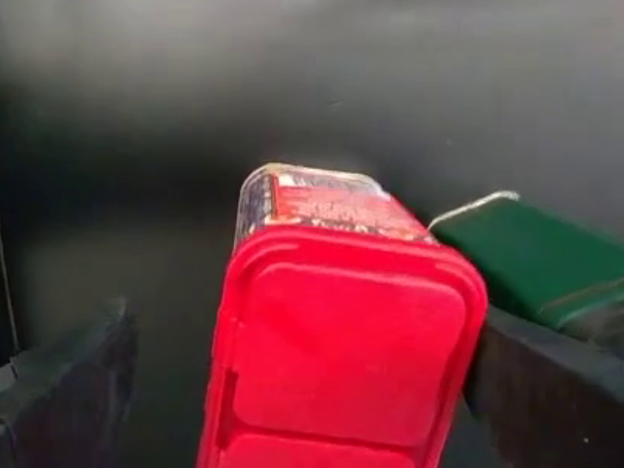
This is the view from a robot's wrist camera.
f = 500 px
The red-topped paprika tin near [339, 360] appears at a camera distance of 9.0 centimetres.
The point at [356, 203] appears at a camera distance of 11.1 centimetres.
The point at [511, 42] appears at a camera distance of 15.1 centimetres.
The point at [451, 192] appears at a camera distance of 16.4 centimetres.
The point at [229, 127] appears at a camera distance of 15.4 centimetres.
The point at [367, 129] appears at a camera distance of 15.6 centimetres.
